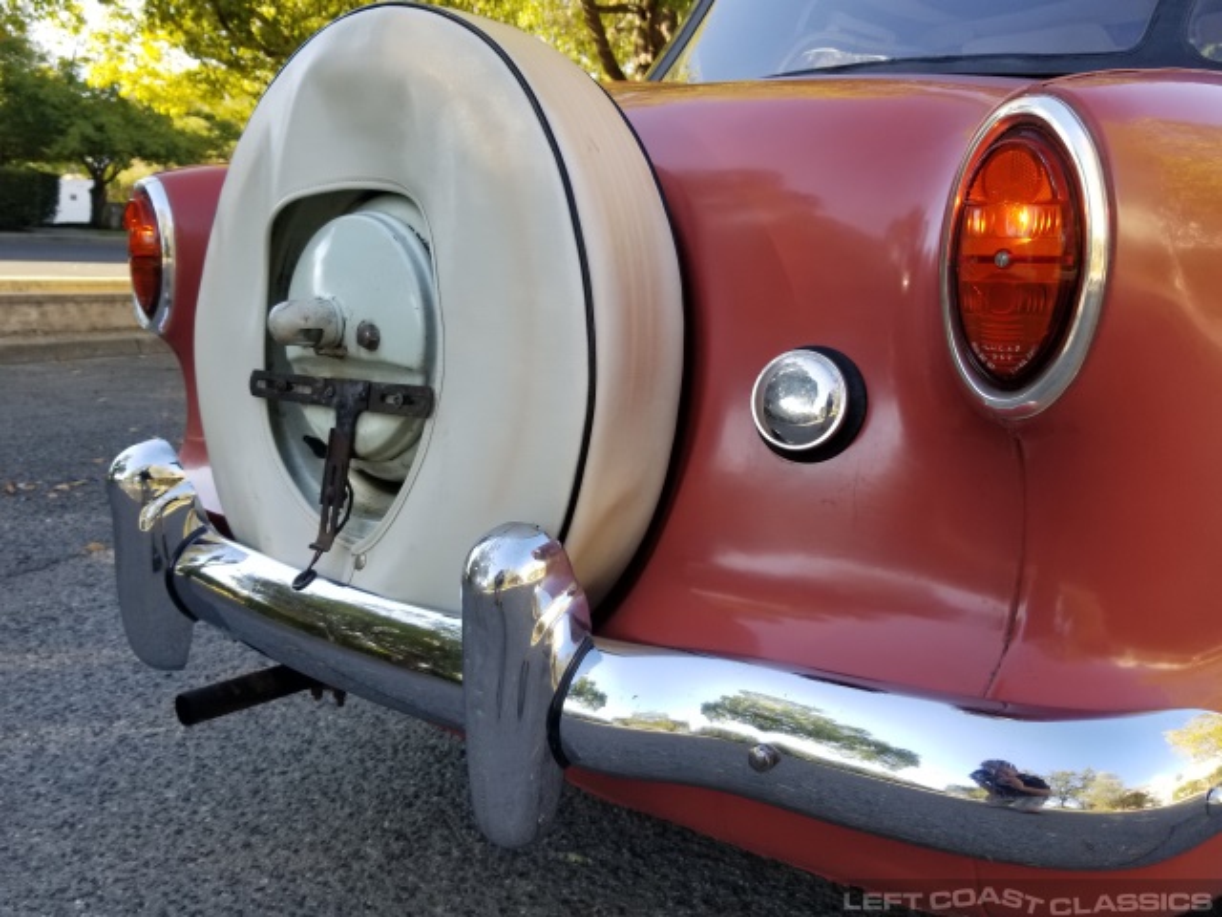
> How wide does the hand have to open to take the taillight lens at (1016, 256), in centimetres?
8.3
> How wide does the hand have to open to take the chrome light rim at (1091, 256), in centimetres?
10.4
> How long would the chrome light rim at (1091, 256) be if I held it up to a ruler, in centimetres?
20.3
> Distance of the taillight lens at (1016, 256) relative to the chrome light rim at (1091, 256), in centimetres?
5.1
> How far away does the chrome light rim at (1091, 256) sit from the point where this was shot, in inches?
43.7
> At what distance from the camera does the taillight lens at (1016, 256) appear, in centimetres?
114.4
